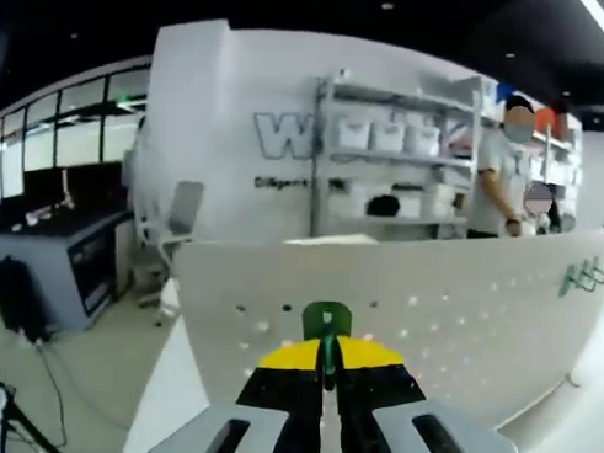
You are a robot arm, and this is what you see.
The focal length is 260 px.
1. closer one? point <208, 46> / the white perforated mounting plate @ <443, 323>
the white perforated mounting plate @ <443, 323>
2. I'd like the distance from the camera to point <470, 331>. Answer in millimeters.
167mm
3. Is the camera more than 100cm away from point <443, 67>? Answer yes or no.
yes
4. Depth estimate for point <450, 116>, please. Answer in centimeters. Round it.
247cm
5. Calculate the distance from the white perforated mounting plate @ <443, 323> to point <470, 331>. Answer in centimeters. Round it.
4cm
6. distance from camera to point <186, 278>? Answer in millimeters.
136mm
